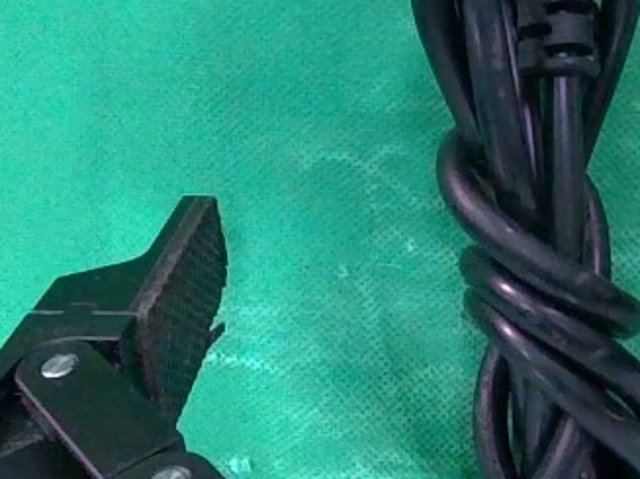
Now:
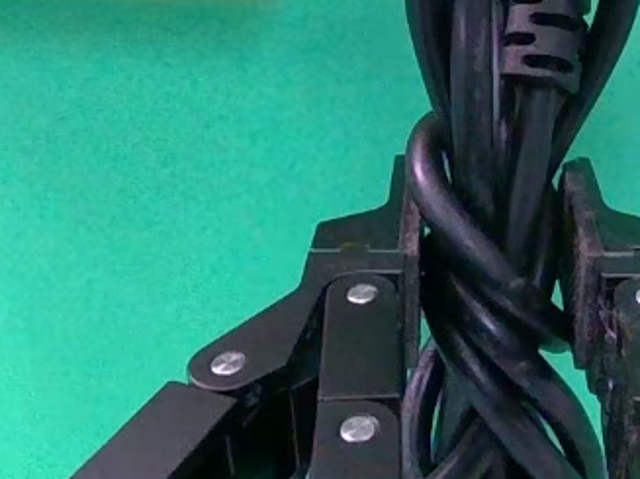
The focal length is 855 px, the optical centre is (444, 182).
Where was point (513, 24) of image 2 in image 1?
moved
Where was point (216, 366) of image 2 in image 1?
on the gripper
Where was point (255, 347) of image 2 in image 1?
on the gripper
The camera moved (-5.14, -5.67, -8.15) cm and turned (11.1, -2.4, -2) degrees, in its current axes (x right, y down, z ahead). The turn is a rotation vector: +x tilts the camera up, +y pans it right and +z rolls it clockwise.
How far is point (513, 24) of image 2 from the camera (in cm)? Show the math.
Same point in image 1: it moved, so can't triangulate
Estimated depth ≈ 13.1 cm
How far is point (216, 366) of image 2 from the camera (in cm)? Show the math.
Same point in image 1: it moves with the camera, so can't triangulate
Estimated depth ≈ 10.6 cm
